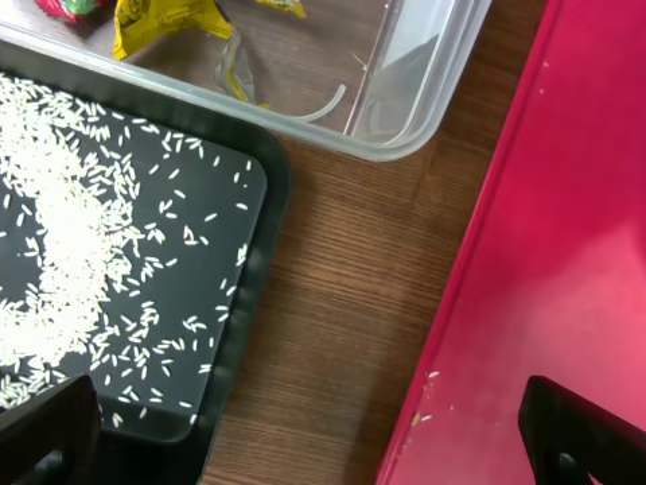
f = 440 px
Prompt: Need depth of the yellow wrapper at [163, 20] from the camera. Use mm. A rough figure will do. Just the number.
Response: 183

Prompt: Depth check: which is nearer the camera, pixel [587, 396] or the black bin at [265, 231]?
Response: black bin at [265, 231]

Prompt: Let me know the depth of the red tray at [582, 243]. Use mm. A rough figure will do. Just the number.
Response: 260

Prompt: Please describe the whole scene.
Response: A dark tray scattered with white, rice-like grains sits on the left of a brown wood-grain surface, with a clear plastic container holding some shiny wrapped items above it. A large, smooth pinkish-red object fills the right side, with a few stray grains near its edge. Two dark gripper tips show at the bottom corners.

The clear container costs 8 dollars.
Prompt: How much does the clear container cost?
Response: 8 dollars

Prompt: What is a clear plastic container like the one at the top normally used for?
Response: It is normally used for storing or carrying small items while keeping them visible.

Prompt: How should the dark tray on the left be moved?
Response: Keep it level and move it slowly so the loose grains on it don't spill.

